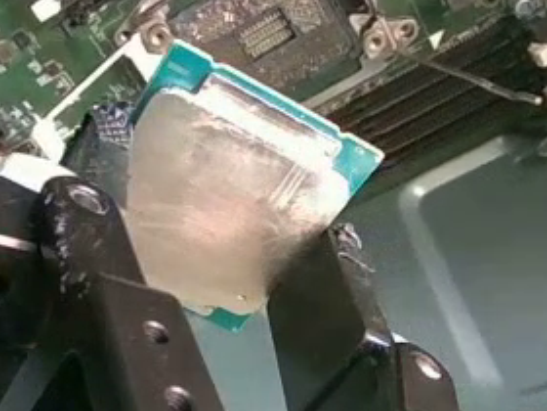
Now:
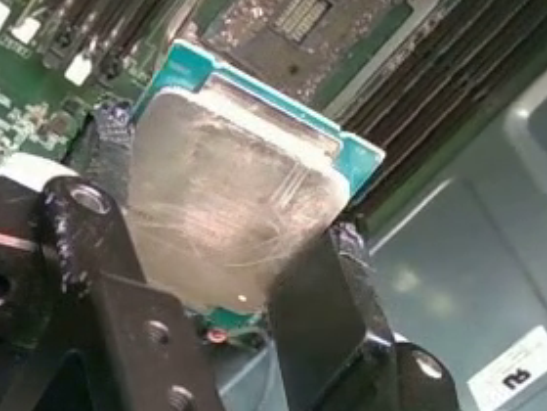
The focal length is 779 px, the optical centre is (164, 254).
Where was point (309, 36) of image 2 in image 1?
[265, 57]
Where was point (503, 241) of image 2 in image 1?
hidden
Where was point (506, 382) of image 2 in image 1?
out of view
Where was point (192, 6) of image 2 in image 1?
out of view
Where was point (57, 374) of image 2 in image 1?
on the gripper
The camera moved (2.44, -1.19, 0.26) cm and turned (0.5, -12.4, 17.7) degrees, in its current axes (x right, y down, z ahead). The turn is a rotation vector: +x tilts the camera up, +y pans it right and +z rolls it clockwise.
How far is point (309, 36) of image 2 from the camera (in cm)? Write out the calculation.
In image 1: (265, 57)
Lens distortion: small
Corrected for the turn = (265, 57) rotated by (-0.5, 12.4, -17.7) degrees = (373, 7)
Parallax in x = 373 - 309 = 64 px
Pixels from centre = 373 - 164 = 209 px
Depth = (focal length * move right - pixels from centre * move ahead) / parallax = (779 * 2.44 - 209 * 0.26) / 64 = (1900.76 - 54.34) / 64 = 1846.42 / 64 = 28.9 cm
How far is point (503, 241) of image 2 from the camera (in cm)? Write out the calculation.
In image 1: hidden, so can't triangulate
Depth: about 27.5 cm
